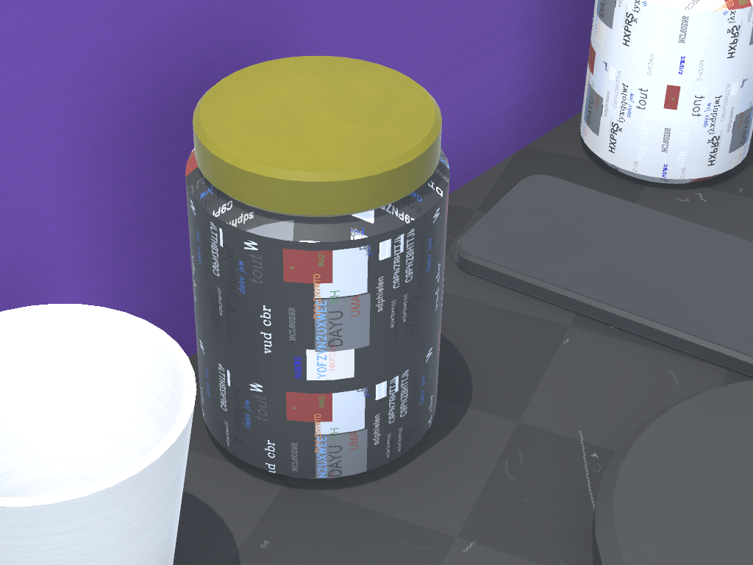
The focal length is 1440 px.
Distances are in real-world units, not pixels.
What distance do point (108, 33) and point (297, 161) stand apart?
0.072 metres

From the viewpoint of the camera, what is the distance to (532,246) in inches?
22.14

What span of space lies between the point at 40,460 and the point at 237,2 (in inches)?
6.14

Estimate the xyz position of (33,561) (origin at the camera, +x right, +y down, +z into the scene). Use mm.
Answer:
(-86, 70, 362)

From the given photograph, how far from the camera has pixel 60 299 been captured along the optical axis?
0.453m

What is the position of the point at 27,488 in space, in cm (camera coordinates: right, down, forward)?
(-10.4, 6.2, 43.1)

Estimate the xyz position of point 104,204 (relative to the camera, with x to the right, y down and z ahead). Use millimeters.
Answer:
(-85, -24, 451)

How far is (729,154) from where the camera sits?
61.0 cm

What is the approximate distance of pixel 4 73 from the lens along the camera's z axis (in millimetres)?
399

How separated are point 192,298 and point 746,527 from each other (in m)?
0.201

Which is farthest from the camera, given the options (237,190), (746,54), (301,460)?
(746,54)

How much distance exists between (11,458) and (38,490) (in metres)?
0.015

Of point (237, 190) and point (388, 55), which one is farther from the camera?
point (388, 55)

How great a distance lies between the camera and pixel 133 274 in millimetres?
475

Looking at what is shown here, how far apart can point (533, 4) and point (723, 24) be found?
7.9cm

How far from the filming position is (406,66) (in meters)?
0.545

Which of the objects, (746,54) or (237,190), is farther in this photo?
(746,54)

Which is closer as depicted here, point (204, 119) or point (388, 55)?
point (204, 119)

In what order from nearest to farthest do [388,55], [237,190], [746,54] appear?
[237,190] → [388,55] → [746,54]

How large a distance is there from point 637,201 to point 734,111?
5.4 centimetres

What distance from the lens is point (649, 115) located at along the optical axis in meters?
0.595

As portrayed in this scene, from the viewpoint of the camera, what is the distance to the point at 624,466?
1.470ft

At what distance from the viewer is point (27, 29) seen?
1.310 feet
